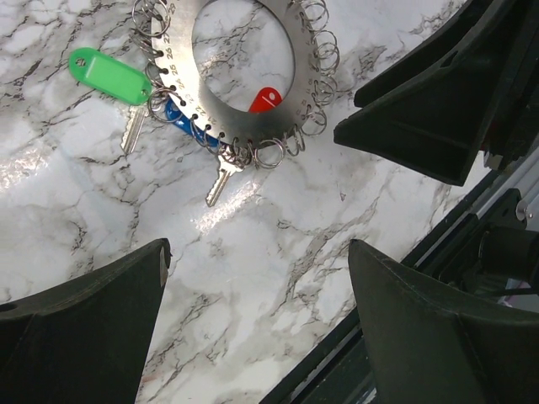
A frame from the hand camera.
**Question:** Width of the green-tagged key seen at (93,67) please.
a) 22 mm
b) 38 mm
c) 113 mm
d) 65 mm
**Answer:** a

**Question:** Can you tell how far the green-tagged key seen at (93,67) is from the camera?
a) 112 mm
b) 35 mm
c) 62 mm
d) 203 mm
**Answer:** d

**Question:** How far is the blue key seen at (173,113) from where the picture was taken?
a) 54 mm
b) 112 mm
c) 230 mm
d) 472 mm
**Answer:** c

